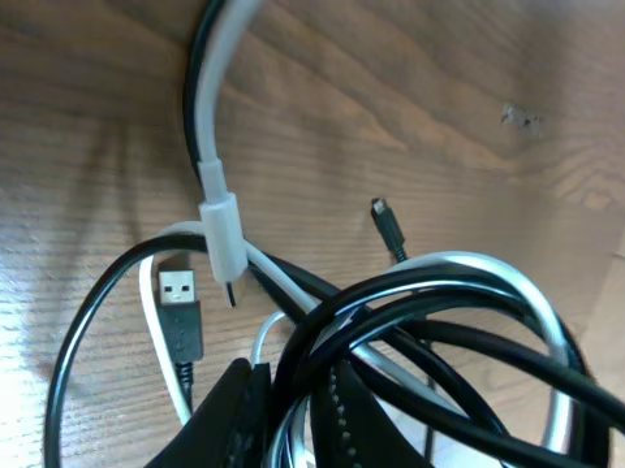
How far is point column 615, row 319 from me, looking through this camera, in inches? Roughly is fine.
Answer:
28 in
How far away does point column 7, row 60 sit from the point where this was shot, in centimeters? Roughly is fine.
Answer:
10 cm
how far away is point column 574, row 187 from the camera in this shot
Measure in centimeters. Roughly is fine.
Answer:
46 cm
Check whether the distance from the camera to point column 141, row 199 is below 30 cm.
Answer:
yes
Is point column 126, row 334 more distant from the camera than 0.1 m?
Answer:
yes
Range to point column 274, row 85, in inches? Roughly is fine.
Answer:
6 in
